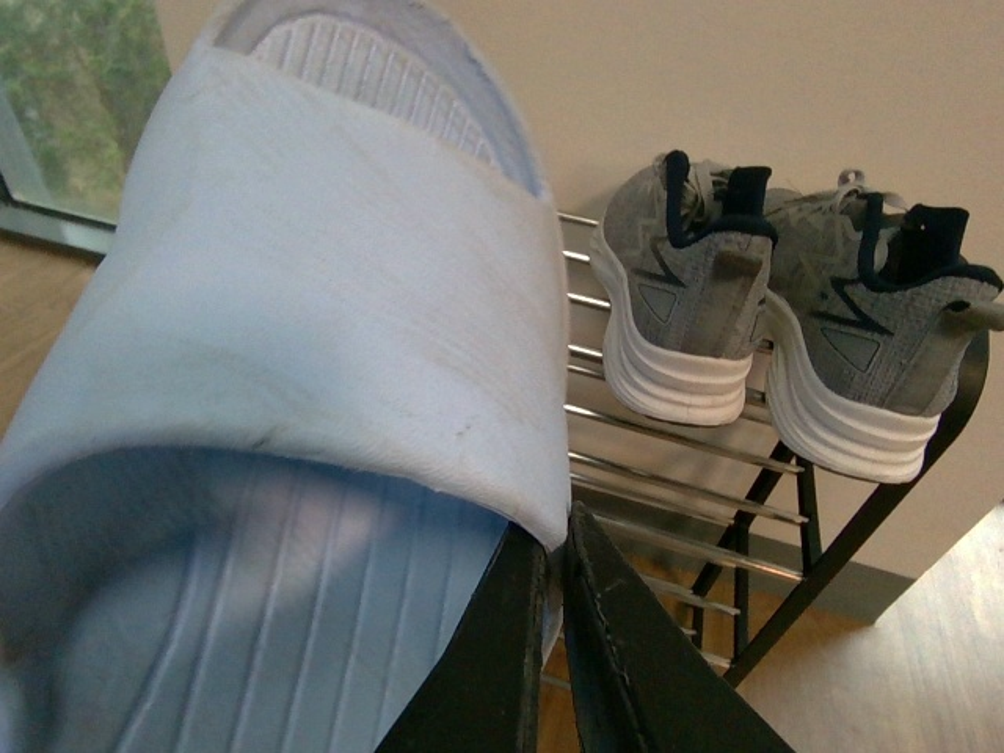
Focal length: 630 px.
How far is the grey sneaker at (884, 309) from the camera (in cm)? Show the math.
Physical size ≈ 14.6 cm
Endpoints: (884, 196), (886, 480)
Apparent size = √((886 - 884)² + (480 - 196)²) = 284 px
Depth = focal length · physical size / apparent size = 630 · 14.6 / 284 = 32.4 cm
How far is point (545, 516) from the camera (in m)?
0.08
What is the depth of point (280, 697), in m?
0.10
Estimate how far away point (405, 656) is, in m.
0.11
